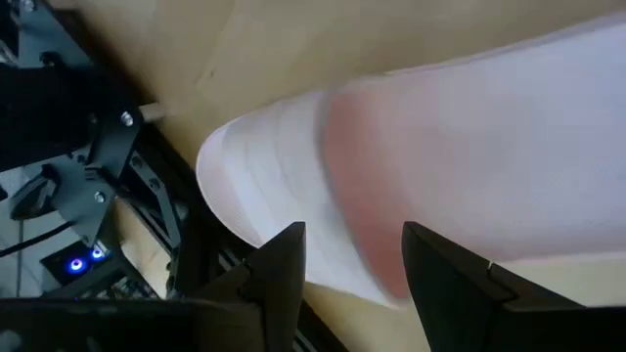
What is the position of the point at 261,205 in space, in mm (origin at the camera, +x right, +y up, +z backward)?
(-27, -13, -159)

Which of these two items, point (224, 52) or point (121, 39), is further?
point (121, 39)

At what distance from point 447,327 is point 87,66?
270 mm

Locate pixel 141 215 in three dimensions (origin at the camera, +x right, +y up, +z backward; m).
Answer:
(-0.153, -0.032, -0.277)

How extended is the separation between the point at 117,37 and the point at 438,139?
23.8 centimetres

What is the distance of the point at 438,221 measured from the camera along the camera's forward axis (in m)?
0.149

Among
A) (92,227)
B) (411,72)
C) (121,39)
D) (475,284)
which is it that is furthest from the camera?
(92,227)

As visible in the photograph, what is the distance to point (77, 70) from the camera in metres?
0.227

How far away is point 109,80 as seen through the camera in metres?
0.220

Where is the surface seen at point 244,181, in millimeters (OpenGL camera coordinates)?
(-36, -1, -160)

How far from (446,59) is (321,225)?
0.092 metres

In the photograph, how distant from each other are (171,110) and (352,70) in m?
0.146

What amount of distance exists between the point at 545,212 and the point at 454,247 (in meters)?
0.073

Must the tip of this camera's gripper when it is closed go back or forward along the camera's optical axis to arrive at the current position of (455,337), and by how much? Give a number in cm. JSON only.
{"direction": "back", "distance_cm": 3.8}

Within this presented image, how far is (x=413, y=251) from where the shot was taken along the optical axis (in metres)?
0.093

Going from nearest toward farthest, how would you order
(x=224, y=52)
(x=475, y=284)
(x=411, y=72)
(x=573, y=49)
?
(x=475, y=284) < (x=573, y=49) < (x=411, y=72) < (x=224, y=52)

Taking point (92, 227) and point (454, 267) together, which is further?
point (92, 227)

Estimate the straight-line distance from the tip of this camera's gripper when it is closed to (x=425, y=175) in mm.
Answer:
57

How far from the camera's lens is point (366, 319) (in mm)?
226

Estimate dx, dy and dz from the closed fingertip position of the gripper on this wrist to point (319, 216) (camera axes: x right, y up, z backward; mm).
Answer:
(-9, 4, -24)

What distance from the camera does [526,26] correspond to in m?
0.123

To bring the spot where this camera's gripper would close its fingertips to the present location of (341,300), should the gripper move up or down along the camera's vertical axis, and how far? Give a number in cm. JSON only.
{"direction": "down", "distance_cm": 6.9}

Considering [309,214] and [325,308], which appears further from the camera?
[325,308]

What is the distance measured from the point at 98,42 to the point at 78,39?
2.0cm

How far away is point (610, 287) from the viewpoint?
14.6 centimetres

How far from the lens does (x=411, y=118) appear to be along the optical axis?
138 mm

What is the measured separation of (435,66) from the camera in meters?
0.136
